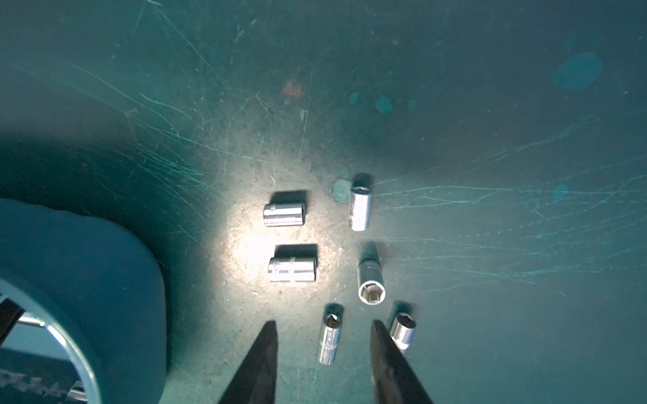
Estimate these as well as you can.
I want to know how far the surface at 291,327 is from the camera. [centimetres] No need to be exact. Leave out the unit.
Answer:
18
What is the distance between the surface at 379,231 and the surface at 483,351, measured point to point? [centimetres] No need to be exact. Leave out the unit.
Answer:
10
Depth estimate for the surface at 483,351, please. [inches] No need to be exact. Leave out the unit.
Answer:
7
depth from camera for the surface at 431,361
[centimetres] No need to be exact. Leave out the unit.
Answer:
18
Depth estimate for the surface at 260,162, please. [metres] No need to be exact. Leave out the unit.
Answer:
0.14
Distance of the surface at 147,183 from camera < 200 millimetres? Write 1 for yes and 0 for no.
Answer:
1
